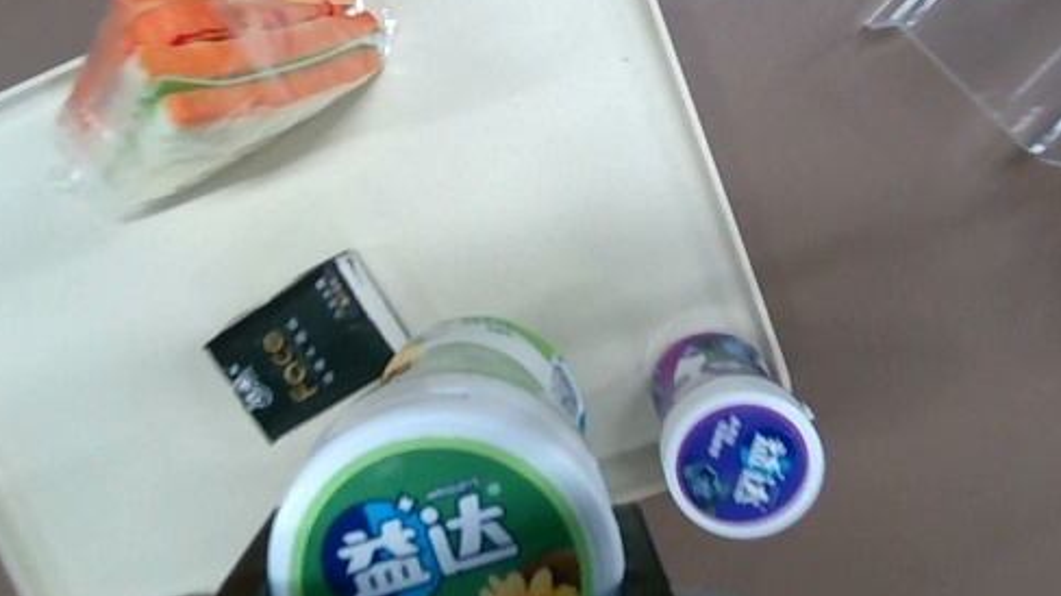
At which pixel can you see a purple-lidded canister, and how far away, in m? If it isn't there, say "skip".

(x=740, y=451), 0.286 m

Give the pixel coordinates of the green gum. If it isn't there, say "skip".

(x=446, y=557)

